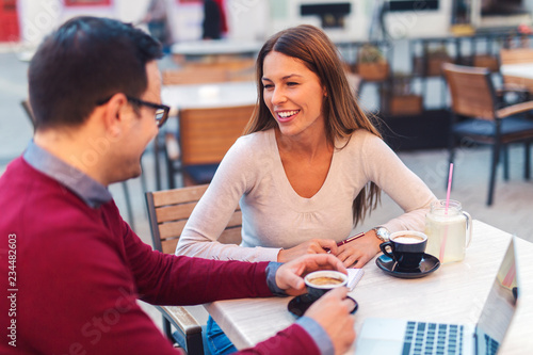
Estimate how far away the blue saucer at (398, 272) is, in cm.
132.1
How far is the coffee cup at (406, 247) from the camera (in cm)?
130.5
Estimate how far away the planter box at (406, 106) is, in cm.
525.8
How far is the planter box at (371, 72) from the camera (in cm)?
523.8
